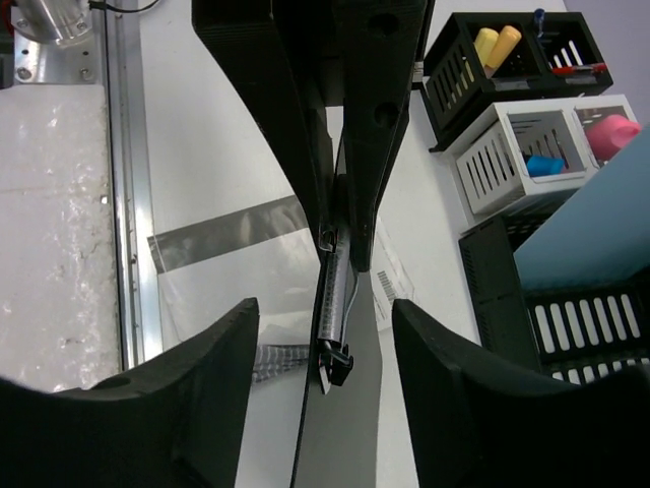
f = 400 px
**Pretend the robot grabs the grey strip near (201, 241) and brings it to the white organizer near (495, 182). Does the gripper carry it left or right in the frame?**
right

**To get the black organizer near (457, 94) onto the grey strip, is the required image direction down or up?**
down

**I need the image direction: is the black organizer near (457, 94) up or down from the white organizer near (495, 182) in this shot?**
up

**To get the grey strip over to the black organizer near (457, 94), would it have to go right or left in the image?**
right

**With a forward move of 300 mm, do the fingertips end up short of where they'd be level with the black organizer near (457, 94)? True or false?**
True.

